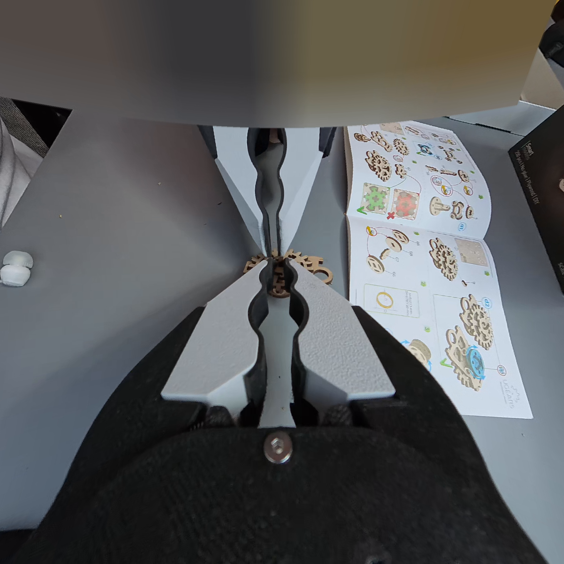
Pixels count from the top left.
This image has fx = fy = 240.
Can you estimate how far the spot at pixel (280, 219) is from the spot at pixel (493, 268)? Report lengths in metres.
0.212 metres.
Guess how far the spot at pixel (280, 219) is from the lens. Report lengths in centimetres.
14.2 centimetres.
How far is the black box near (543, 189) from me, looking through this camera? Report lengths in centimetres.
25.2 centimetres.
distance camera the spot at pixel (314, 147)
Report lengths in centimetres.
13.2 centimetres.
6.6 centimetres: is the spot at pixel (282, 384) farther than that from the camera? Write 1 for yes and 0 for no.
1
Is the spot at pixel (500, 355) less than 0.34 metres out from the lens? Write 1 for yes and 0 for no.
1
